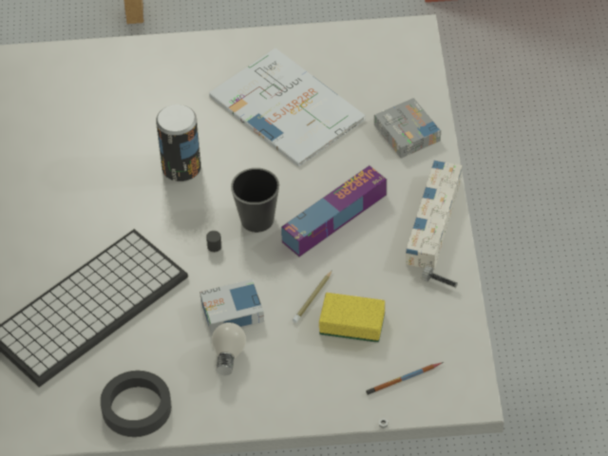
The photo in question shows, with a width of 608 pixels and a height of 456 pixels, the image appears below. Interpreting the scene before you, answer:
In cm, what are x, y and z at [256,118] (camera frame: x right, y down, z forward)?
(-7.9, -18.4, 331.6)

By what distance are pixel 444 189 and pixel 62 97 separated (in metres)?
0.69

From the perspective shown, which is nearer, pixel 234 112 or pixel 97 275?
pixel 97 275

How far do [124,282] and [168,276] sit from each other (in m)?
0.07

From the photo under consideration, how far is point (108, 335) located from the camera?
119.66 inches

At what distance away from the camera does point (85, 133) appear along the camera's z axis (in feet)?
10.88

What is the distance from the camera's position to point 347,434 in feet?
9.57

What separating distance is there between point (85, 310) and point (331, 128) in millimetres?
538

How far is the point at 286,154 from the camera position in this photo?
3265mm

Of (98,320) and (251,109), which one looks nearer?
(98,320)

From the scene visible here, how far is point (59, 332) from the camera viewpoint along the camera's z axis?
302.8cm

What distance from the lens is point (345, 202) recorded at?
3.15 meters

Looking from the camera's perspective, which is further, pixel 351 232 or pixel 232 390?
pixel 351 232

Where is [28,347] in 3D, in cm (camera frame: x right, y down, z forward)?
(-42.0, 18.1, 301.2)

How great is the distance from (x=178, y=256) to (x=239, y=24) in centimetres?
132.1

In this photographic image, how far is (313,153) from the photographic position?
326.8 centimetres

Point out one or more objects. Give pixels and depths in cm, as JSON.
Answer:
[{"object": "book", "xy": [287, 106], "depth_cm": 333.2}, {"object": "box", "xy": [333, 211], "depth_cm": 313.9}]

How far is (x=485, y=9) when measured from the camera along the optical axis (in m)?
4.37
